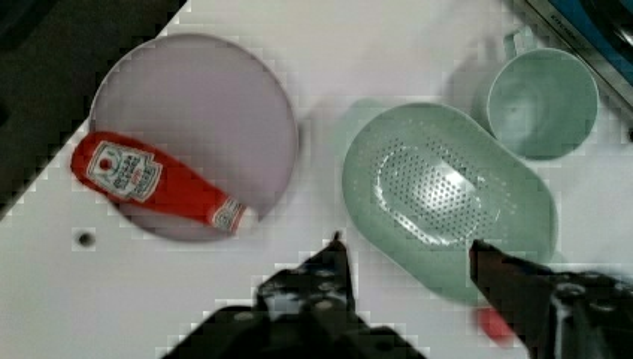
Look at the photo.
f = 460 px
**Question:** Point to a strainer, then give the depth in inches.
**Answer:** (448, 195), 21 inches

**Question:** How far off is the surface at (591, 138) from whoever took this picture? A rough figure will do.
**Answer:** About 23 inches from the camera.

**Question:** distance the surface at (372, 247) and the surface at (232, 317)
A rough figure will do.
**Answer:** The distance is about 19 inches.

